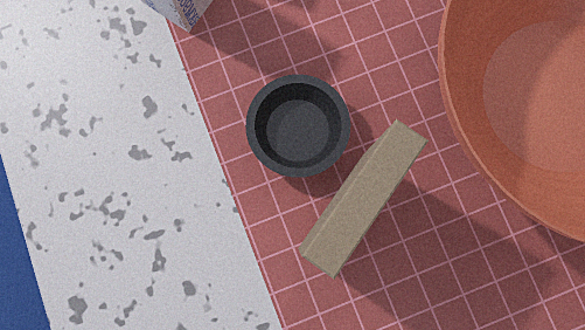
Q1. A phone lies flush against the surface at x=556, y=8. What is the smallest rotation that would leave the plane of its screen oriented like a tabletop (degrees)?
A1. 41 deg

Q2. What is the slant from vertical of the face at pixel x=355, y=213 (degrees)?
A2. 90 deg

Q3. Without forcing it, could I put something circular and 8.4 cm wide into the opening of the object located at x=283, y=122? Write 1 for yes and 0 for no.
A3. 0

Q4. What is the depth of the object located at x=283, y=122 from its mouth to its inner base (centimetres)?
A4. 1.3 cm

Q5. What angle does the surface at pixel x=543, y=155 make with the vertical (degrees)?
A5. 90 deg

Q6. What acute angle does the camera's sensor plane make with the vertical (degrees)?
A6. 82 deg

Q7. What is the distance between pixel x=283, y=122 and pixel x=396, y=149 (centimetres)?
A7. 9.7 cm

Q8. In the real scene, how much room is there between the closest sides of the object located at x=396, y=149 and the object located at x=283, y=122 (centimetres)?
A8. 0.9 cm

